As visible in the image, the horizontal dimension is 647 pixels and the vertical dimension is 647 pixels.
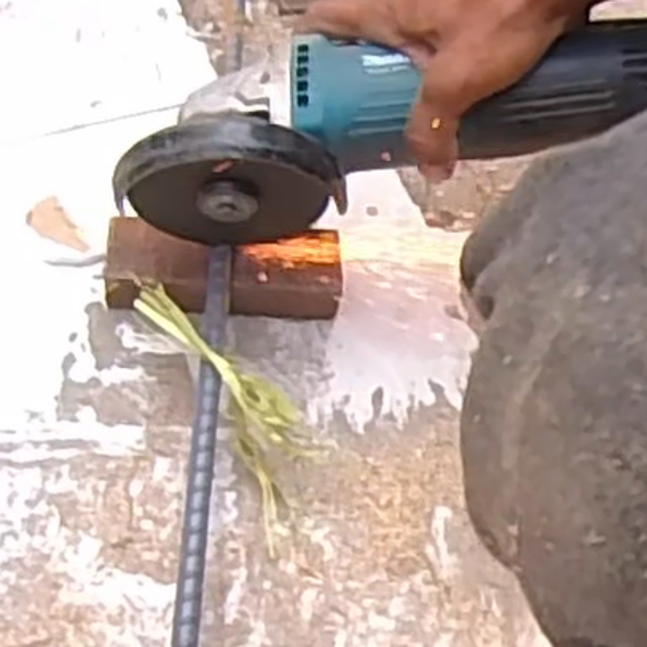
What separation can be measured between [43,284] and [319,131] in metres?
0.19

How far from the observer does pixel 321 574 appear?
0.54 meters

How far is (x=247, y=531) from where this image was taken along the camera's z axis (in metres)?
0.55

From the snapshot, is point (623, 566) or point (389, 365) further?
point (389, 365)

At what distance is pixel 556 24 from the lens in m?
0.49

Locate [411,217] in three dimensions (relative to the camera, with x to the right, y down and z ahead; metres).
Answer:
(0.053, -0.064, 0.663)

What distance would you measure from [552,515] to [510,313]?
0.04 metres

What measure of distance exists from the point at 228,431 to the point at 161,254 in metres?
0.10

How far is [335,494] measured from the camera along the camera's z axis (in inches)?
22.18

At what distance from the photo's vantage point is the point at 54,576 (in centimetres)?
52.3

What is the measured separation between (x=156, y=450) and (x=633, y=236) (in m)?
0.41

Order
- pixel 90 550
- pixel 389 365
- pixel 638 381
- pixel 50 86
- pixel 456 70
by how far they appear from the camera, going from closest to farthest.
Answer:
pixel 638 381
pixel 456 70
pixel 90 550
pixel 389 365
pixel 50 86

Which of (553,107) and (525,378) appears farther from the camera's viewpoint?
(553,107)

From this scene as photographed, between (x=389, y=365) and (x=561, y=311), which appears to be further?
(x=389, y=365)

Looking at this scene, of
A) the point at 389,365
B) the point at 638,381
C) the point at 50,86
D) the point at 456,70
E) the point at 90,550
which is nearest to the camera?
the point at 638,381

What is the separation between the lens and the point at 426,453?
1.911 feet

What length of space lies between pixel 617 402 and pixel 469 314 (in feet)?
1.48

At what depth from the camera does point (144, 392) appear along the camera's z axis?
57.9 centimetres

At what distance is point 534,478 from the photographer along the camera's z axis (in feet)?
0.67

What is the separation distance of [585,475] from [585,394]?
1.4 cm

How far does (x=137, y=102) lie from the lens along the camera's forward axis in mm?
685

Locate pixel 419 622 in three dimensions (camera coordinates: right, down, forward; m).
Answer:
(0.045, 0.141, 0.539)

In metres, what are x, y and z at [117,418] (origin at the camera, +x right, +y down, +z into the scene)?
(-0.107, 0.049, 0.570)
